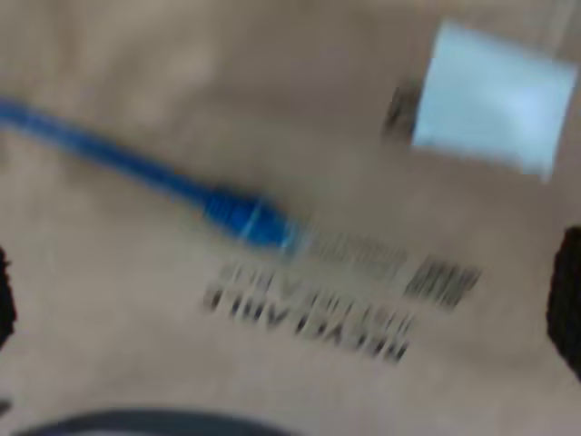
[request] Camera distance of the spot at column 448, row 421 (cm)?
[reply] 34.8 centimeters.
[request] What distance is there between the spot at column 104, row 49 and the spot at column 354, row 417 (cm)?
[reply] 25.6 centimeters.
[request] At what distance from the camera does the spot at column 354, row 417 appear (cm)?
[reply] 34.7 centimeters.
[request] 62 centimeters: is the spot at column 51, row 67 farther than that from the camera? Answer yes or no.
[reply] No.
